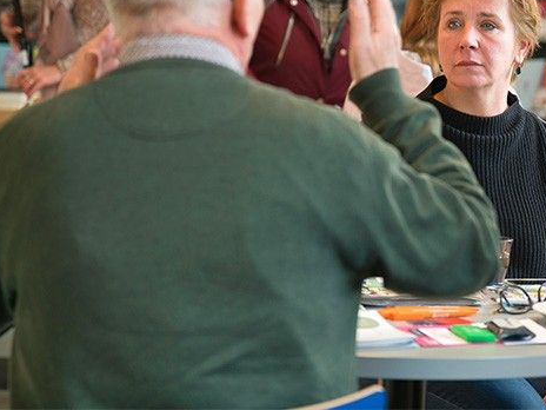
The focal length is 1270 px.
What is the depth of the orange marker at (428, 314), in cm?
202.1
